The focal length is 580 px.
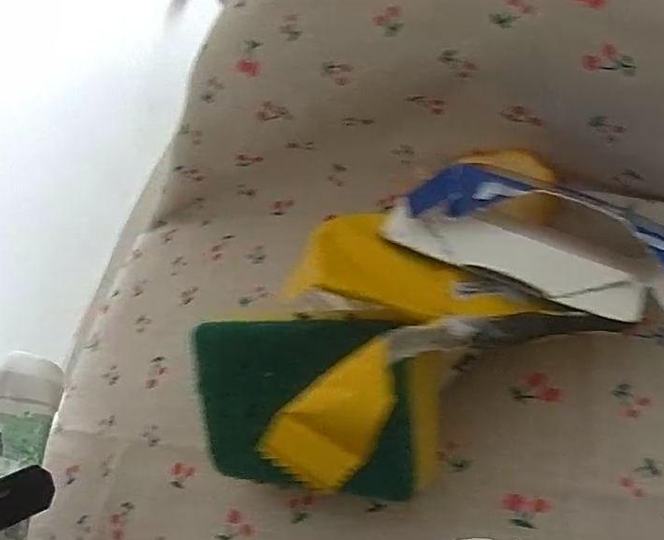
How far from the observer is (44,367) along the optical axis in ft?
0.774

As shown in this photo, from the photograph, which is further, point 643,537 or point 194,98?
point 194,98

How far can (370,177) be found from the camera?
30.4 cm

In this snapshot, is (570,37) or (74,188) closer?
(570,37)

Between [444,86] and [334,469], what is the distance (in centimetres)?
16.5

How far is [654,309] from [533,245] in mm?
64

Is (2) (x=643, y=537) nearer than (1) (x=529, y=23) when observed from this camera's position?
Yes

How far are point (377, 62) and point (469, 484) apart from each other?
0.557 feet

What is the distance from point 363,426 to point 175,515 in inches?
5.82

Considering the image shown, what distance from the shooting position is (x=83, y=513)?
0.850 ft

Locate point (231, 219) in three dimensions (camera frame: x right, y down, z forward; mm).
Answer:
(-61, -32, 349)

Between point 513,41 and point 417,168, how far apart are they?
9.6 cm

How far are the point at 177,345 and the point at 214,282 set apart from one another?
0.132 feet

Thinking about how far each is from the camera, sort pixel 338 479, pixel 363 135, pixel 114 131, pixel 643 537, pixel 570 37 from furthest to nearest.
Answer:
pixel 114 131 > pixel 363 135 > pixel 570 37 > pixel 643 537 > pixel 338 479

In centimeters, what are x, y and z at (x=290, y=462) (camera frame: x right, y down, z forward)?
(-1.0, 4.1, 12.2)

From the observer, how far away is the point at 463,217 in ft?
0.612

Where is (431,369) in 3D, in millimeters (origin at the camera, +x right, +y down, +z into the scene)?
(32, 32, 181)

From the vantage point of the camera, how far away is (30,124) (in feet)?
2.659

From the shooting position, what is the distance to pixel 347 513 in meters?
0.197

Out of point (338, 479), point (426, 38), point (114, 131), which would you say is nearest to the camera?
point (338, 479)

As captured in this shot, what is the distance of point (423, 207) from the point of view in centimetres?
19.2

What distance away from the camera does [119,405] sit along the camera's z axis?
292 mm

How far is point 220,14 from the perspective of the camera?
0.278 metres
